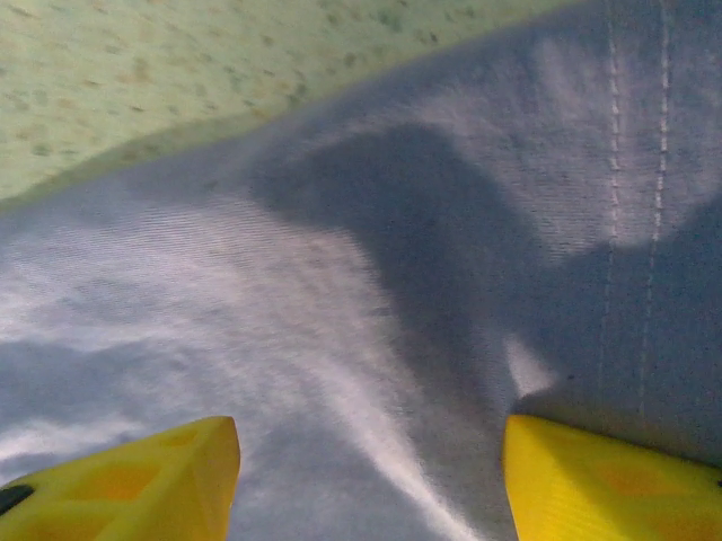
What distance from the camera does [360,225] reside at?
0.291 ft

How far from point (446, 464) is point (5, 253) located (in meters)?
0.15

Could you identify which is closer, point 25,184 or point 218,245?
point 218,245

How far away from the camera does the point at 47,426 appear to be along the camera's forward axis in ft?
0.53

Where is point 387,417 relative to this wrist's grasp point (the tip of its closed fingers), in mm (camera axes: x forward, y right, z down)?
(18, 5, 1)

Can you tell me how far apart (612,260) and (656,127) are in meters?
0.02

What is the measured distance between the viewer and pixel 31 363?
0.501 ft

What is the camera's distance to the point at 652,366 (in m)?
0.08

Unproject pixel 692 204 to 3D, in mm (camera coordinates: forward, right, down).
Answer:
(69, 52, -11)

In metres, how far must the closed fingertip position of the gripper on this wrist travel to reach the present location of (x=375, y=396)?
0.02

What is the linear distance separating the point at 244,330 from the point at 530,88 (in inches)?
3.45

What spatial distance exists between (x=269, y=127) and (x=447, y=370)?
2.55 inches

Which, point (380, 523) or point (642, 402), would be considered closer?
point (642, 402)

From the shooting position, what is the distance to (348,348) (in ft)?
0.35

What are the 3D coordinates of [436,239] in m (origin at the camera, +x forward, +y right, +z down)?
(0.086, 0.014, -0.007)

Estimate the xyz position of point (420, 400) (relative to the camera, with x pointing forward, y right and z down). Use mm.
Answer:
(103, 13, 29)

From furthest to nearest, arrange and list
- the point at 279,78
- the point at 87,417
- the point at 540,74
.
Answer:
the point at 87,417 → the point at 279,78 → the point at 540,74

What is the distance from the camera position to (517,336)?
0.284 ft

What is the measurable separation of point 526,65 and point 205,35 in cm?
7.0

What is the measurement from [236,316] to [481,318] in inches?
2.52

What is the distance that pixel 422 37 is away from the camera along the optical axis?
0.08 meters

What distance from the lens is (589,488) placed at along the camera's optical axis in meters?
0.06

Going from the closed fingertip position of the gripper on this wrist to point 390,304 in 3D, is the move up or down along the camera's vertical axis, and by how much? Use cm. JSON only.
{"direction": "up", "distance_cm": 2.8}

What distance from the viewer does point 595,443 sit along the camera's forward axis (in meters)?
0.07

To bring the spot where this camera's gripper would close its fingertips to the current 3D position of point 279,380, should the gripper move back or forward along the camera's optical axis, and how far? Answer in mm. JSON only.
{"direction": "forward", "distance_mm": 26}

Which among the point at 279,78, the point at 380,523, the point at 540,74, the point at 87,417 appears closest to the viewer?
the point at 540,74
